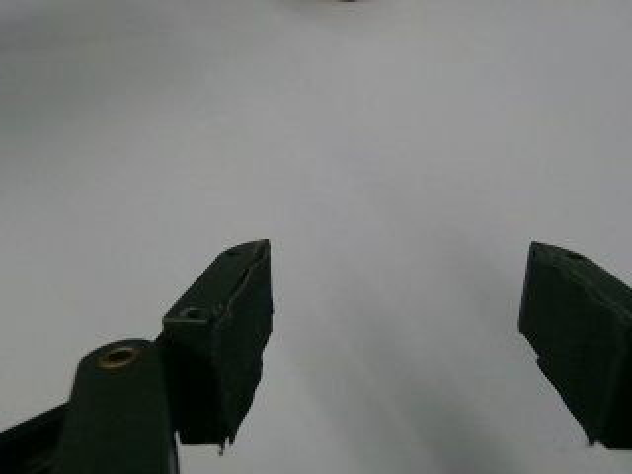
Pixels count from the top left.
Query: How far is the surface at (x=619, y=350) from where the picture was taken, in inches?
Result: The surface at (x=619, y=350) has a depth from the camera of 2.6 inches.
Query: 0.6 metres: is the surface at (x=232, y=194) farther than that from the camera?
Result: no
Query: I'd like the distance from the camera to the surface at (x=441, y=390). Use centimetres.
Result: The surface at (x=441, y=390) lies at roughly 17.0 centimetres from the camera.
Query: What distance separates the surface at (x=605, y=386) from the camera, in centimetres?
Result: Looking through the camera, the surface at (x=605, y=386) is about 6.9 centimetres away.
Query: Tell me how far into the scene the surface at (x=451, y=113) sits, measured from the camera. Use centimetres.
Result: The camera sees the surface at (x=451, y=113) at a depth of 25.1 centimetres.
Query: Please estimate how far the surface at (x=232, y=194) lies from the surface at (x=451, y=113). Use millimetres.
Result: Going straight from the surface at (x=232, y=194) to the surface at (x=451, y=113) covers 137 millimetres.
